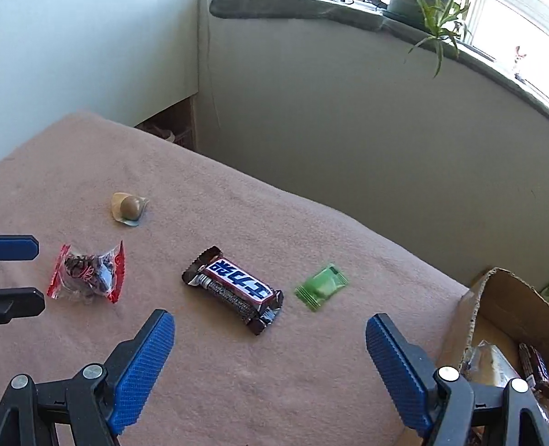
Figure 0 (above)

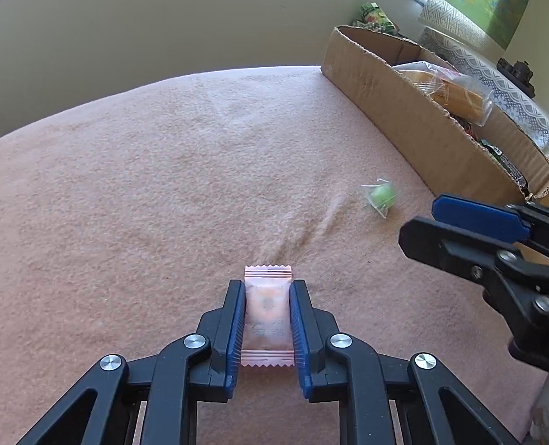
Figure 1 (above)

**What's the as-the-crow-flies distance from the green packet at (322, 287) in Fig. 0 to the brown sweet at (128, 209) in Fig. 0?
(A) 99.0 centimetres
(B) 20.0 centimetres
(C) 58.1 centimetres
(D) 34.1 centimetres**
B

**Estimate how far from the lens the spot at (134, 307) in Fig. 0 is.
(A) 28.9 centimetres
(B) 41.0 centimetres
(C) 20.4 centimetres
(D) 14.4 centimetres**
C

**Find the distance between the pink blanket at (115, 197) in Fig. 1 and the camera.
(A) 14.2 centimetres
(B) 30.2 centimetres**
A

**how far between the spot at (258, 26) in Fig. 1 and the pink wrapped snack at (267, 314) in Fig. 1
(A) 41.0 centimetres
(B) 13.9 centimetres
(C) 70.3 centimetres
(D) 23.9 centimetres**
C

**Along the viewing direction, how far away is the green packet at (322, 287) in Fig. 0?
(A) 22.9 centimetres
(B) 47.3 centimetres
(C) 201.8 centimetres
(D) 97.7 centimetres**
A

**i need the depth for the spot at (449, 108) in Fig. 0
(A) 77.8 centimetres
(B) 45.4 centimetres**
B

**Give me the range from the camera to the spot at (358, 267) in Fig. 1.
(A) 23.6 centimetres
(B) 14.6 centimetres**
B

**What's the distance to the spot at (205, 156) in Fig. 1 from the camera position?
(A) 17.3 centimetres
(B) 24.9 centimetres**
A

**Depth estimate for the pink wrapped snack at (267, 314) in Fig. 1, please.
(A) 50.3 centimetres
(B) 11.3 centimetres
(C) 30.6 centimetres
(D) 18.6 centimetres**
B

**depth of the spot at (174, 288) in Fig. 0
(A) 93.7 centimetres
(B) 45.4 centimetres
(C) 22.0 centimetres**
C

